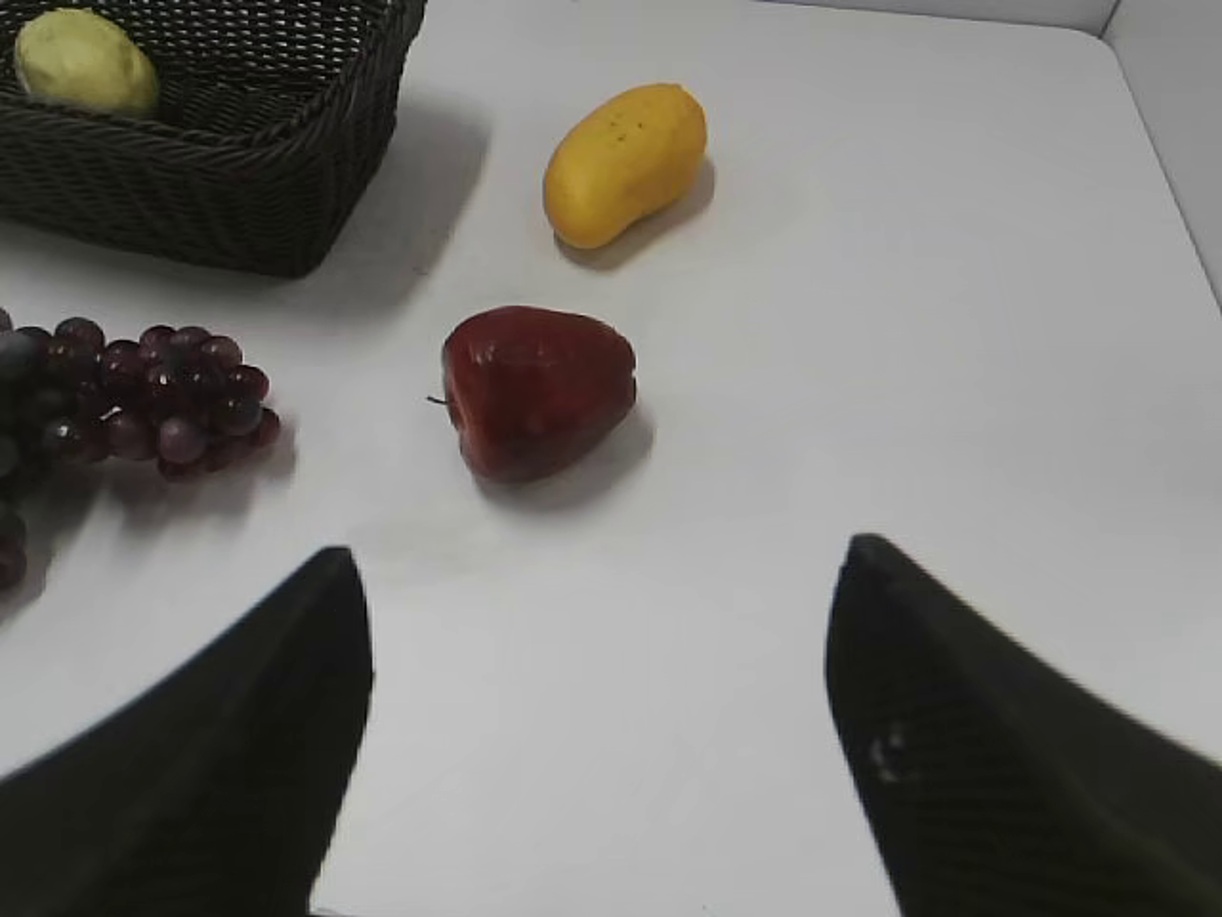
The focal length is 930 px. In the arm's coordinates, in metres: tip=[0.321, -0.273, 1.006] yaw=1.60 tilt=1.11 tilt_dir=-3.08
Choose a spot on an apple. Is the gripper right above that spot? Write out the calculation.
Apple: pixel (537, 392)
Where the gripper would land: below the image
Gap right in the image ≈ -0.034 m
Gap up in the image ≈ 0.192 m
Image right, in the arm's axes = (cos(yaw), sin(yaw)) = (cos(1.60), sin(1.60)) = (-0.029, 1.000)
Image up, in the arm's axes = (-sin(yaw), cos(yaw)) = (-1.000, -0.029)
Move = gap right × image right + gap up × image up = -0.034 × (-0.029, 1.000) + 0.192 × (-1.000, -0.029) = (-0.191, -0.040) m
Target = tip + move = (0.321, -0.273) + (-0.191, -0.040) = (0.130, -0.313) m
Distance to move = √((-0.191)² + (-0.040)²) = 0.195 m
Lined up (within 0.02 m)? 0.195 ≥ 0.02, so no
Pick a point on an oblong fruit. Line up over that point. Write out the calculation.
Oblong fruit: pixel (625, 161)
Where the gripper would land: below the image
Gap right in the image ≈ 0.006 m
Gap up in the image ≈ 0.366 m
Image right, in the arm's axes = (cos(yaw), sin(yaw)) = (cos(1.60), sin(1.60)) = (-0.029, 1.000)
Image up, in the arm's axes = (-sin(yaw), cos(yaw)) = (-1.000, -0.029)
Move = gap right × image right + gap up × image up = 0.006 × (-0.029, 1.000) + 0.366 × (-1.000, -0.029) = (-0.366, -0.005) m
Target = tip + move = (0.321, -0.273) + (-0.366, -0.005) = (-0.045, -0.278) m
Distance to move = √((-0.366)² + (-0.005)²) = 0.366 m
Lined up to begin with (within 0.02 m)? 0.366 ≥ 0.02, so no
